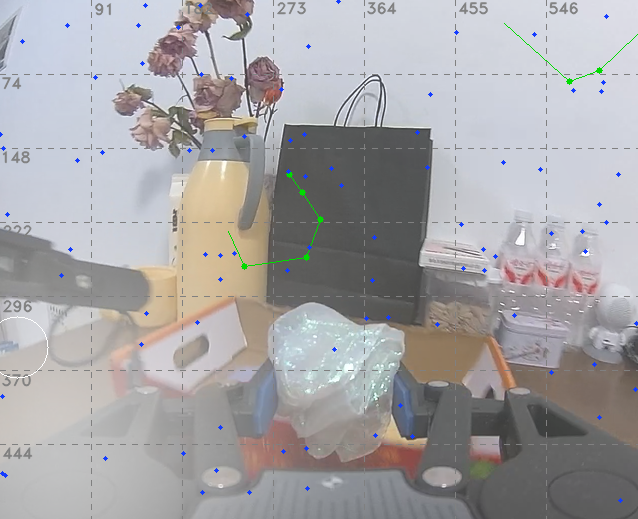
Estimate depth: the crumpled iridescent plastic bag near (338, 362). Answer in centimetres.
11.9 centimeters
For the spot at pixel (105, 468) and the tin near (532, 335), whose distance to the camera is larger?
the tin near (532, 335)
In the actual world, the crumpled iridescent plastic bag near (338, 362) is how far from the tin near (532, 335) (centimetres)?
47.3 centimeters
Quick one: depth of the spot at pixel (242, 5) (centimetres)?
41.3 centimeters
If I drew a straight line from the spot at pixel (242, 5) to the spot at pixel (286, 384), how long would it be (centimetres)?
49.2 centimeters
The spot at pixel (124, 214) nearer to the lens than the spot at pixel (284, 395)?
no
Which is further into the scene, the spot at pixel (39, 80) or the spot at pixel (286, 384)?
the spot at pixel (39, 80)
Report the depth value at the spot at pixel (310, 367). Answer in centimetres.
12.0 centimeters
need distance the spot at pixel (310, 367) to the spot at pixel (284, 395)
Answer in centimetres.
1.3 centimeters
